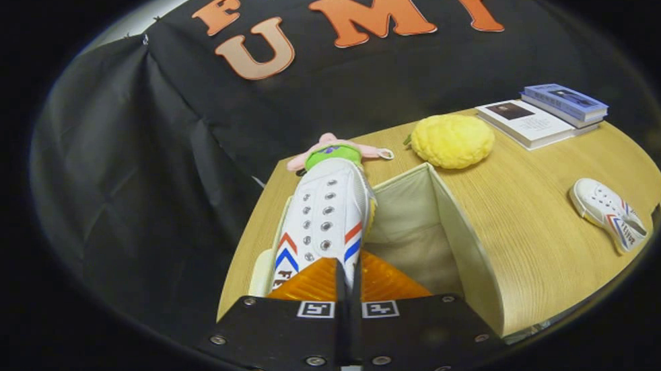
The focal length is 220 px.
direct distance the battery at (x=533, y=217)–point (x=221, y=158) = battery not visible
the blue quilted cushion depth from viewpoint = not in this picture
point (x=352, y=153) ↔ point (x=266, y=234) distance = 11.2 inches
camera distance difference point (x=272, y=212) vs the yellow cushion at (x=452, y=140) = 7.7 inches
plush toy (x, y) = (x=336, y=152)
